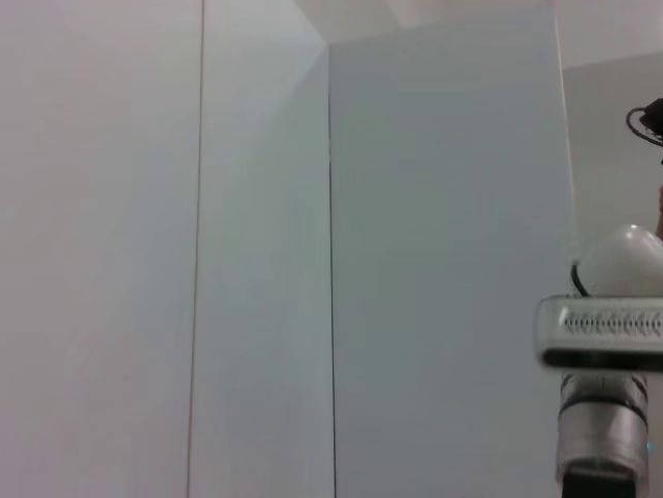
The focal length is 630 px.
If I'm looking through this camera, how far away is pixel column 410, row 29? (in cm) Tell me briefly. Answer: Its depth is about 111.9 centimetres.
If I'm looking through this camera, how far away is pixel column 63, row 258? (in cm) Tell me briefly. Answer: Its depth is about 52.0 centimetres.
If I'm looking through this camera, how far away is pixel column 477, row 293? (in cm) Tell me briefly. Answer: Its depth is about 98.9 centimetres.
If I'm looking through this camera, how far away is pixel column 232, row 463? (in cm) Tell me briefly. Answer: Its depth is about 73.5 centimetres.
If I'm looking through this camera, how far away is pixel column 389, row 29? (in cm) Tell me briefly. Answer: Its depth is about 169.0 centimetres.
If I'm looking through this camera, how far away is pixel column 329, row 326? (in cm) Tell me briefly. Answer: Its depth is about 103.9 centimetres.
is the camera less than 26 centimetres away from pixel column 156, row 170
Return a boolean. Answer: false
